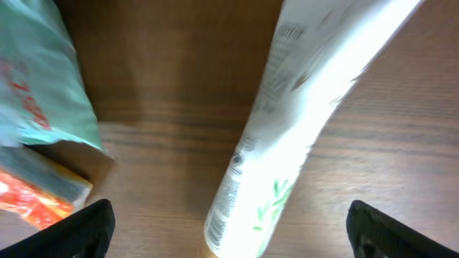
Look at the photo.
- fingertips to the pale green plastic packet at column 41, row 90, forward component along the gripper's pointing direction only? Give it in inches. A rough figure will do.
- Around 2 in to go.
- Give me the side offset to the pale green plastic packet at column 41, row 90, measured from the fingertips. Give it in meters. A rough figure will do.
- Best guess: 0.10 m left.
